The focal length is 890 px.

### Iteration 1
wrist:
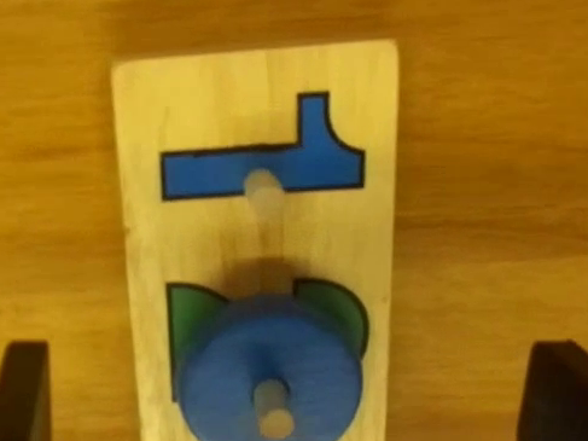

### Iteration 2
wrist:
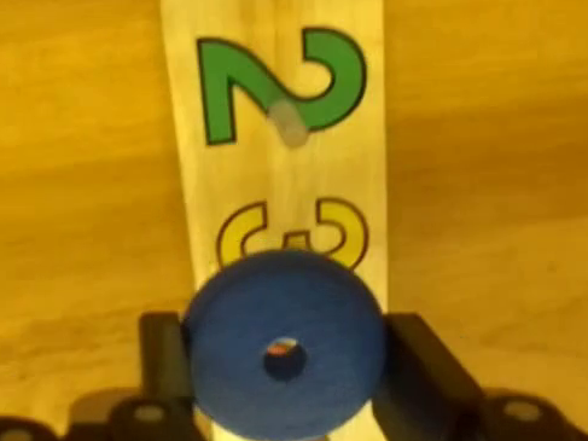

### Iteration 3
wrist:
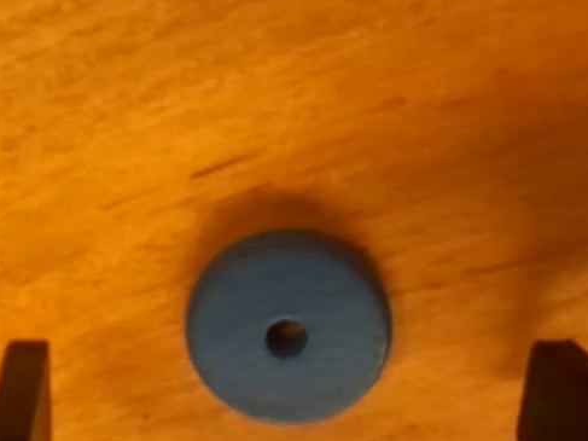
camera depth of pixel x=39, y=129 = 16.0 centimeters
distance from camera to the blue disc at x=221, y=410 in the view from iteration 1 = 17.7 centimeters
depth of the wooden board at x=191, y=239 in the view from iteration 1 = 17.7 centimeters
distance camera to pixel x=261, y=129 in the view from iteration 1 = 17.2 centimeters
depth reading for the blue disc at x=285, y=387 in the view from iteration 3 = 16.8 centimeters
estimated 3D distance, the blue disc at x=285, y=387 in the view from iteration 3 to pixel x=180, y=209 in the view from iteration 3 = 3.9 centimeters
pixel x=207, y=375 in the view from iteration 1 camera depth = 17.4 centimeters
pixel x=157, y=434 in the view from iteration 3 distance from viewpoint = 18.1 centimeters
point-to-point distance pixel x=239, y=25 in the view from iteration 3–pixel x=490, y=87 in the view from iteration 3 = 4.3 centimeters
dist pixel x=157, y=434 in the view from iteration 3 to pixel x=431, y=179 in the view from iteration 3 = 7.5 centimeters
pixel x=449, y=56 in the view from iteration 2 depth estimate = 24.2 centimeters
